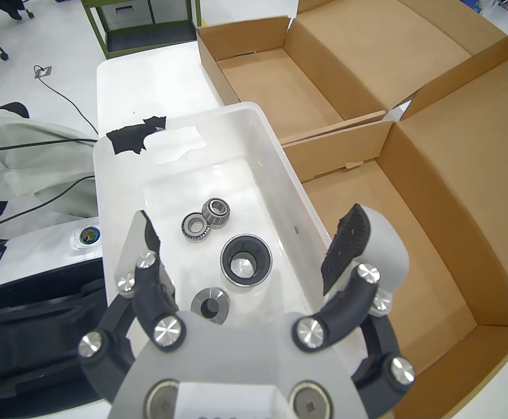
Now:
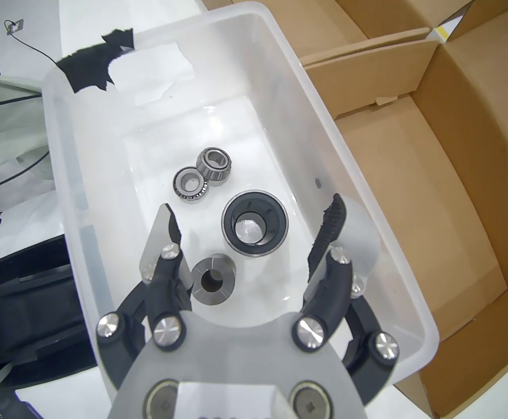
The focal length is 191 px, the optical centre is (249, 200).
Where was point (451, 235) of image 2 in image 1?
[417, 276]
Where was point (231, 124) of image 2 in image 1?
[231, 179]
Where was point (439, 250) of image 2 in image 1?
[407, 290]
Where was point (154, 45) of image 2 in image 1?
[180, 127]
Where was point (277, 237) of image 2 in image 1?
[263, 272]
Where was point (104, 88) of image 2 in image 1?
[138, 152]
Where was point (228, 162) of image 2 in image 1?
[227, 210]
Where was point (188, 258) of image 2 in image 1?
[188, 291]
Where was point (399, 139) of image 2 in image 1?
[366, 194]
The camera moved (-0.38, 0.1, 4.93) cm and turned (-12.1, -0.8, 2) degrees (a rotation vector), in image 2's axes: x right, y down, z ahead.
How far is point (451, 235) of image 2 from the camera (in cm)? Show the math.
In image 1: (417, 276)
Lens distortion: too large to triangulate
Estimated depth ≈ 20.6 cm
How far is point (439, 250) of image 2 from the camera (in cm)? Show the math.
In image 1: (407, 290)
Lens distortion: too large to triangulate
Estimated depth ≈ 20.4 cm
